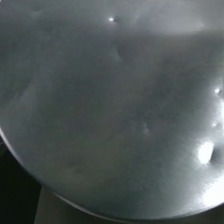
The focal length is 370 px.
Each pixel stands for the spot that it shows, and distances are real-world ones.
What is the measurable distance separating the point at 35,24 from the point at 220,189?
0.061m

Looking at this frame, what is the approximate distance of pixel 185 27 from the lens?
0.090 metres

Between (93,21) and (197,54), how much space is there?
2.8 cm

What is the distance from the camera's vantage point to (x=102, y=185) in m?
0.087

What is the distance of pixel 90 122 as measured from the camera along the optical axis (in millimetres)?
89

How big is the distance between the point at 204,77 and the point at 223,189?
0.087 feet

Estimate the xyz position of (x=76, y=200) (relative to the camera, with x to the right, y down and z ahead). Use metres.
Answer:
(-0.008, 0.020, 0.087)

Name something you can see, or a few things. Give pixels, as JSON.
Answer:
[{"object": "clear round disc", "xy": [145, 63]}]

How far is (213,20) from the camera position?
0.090 metres

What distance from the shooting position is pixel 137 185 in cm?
8.6

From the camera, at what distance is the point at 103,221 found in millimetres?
149

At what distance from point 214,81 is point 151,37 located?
0.019 metres

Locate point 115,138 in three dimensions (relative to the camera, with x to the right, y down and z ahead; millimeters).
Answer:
(1, 6, 88)

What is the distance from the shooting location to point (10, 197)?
0.112 metres

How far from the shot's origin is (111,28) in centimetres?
9.2
